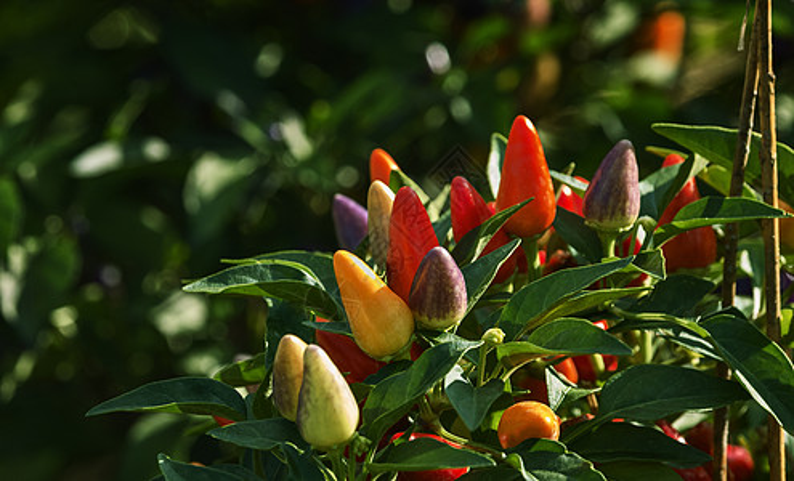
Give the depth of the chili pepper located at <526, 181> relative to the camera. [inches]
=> 18.5 in
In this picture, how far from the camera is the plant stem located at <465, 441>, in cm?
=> 43.3 cm
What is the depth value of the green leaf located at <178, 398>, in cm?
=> 43.9 cm
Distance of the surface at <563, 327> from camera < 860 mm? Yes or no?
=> Yes
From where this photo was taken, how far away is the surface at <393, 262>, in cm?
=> 45.2 cm
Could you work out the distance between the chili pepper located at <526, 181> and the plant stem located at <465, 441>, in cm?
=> 8.2 cm
